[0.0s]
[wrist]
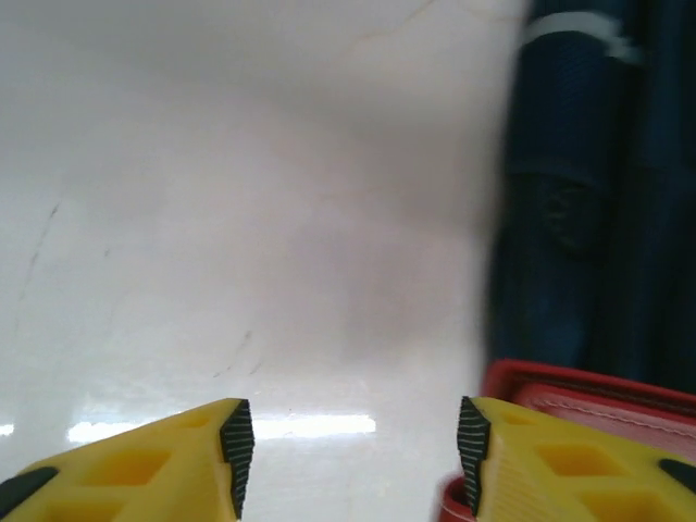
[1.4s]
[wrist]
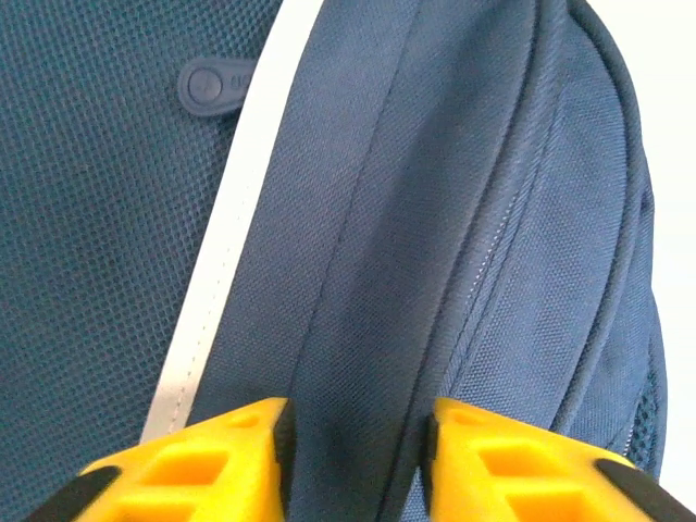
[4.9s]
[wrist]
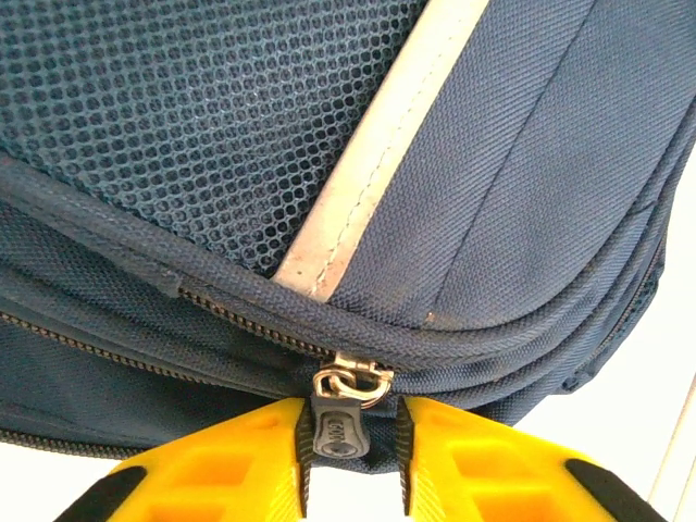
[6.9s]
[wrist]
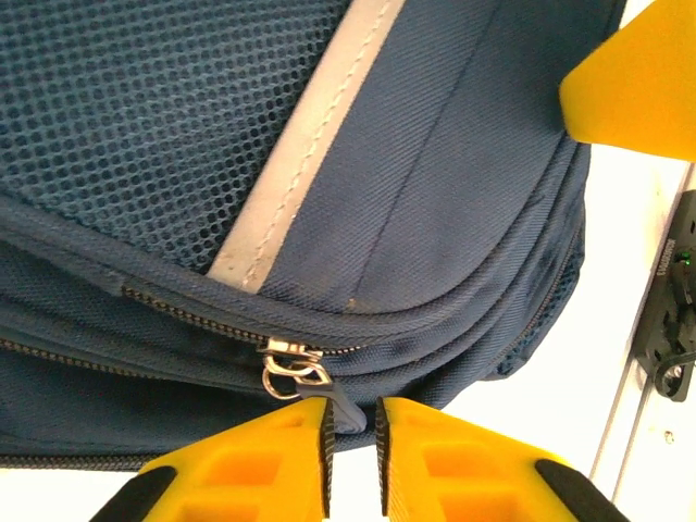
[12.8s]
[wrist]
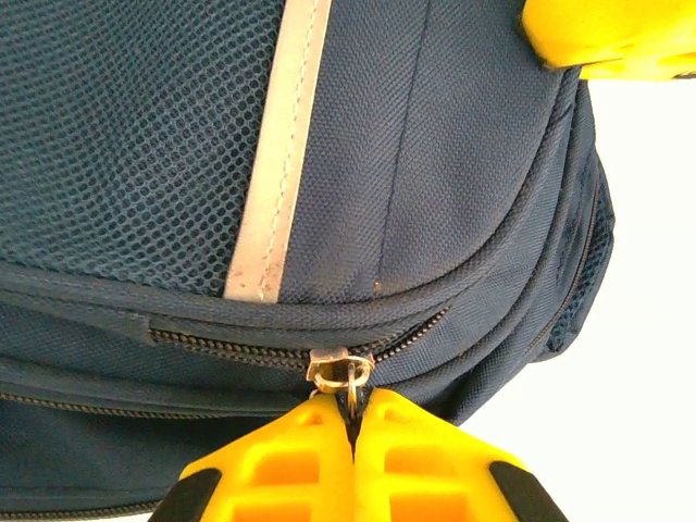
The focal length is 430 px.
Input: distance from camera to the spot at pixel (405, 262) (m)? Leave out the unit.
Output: 0.09
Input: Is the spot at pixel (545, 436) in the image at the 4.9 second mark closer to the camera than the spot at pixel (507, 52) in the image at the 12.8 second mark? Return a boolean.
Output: false
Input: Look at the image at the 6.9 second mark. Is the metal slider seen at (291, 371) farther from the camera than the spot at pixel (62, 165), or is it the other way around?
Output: metal slider seen at (291, 371)
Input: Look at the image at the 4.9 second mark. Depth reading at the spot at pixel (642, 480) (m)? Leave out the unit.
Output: 0.25
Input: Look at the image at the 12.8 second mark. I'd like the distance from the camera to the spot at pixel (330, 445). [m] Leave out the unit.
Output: 0.07
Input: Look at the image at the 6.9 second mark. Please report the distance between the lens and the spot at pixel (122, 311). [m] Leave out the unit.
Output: 0.08
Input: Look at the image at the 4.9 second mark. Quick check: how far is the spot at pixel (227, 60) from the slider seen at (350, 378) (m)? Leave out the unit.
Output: 0.06
